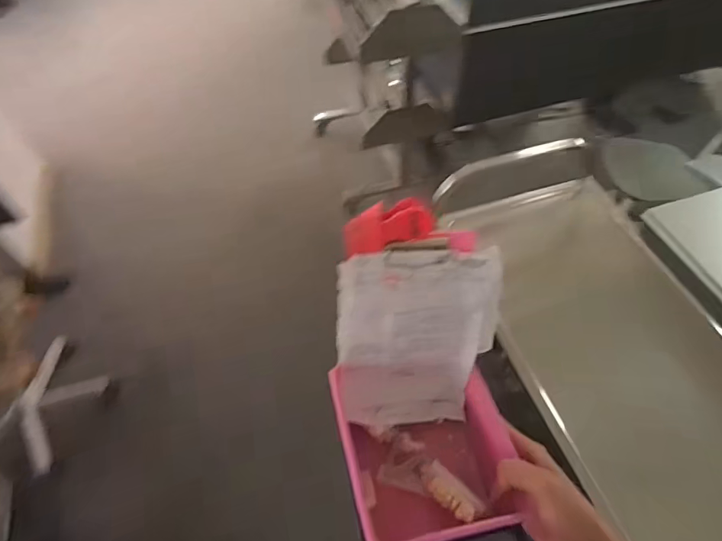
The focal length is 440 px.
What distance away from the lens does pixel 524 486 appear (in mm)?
399

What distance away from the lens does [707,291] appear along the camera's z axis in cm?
100.2

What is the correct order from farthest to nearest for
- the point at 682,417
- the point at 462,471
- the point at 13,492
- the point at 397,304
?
the point at 13,492, the point at 682,417, the point at 462,471, the point at 397,304

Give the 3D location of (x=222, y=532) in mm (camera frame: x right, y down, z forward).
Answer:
(-409, 779, 1384)

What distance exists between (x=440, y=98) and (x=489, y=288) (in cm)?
169.6

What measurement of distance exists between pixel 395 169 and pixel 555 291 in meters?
1.080

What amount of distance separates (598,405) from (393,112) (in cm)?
136.6

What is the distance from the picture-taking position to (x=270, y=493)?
1.476m

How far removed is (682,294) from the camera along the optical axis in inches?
41.45

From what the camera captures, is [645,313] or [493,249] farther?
[645,313]

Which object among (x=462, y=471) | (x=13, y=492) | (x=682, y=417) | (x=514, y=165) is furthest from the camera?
(x=13, y=492)

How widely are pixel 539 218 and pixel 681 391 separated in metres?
0.573

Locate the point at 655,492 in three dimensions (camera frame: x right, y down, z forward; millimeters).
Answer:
(735, 550, 1108)

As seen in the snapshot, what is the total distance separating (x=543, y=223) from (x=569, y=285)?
200 millimetres

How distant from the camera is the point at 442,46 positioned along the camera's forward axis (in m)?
1.708

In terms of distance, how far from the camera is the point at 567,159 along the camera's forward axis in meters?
1.248

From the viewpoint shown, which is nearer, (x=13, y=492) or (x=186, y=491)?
(x=186, y=491)

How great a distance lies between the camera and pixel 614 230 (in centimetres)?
118.2

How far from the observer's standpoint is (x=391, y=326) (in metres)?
0.452

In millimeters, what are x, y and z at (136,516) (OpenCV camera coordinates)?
(-665, 727, 1387)

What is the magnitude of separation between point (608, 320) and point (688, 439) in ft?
1.060

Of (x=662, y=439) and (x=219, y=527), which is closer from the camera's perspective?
(x=662, y=439)

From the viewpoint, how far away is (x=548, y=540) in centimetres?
41.6
